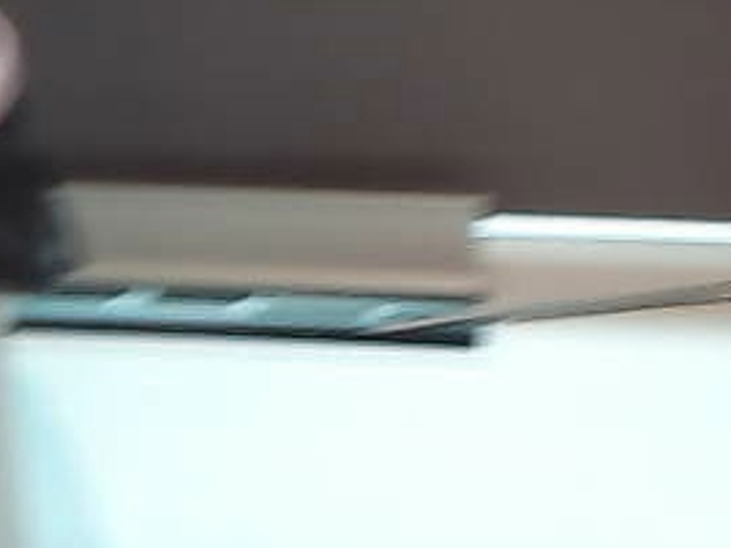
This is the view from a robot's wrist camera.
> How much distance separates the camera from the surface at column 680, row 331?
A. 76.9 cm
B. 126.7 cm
A
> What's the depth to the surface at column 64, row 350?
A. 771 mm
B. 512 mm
A
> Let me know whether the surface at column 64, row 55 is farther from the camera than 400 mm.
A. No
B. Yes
B
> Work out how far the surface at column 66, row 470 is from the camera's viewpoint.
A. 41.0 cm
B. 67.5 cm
B
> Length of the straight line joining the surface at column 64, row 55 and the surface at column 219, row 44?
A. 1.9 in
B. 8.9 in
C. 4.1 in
C
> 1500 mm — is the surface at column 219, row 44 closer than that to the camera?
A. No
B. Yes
B
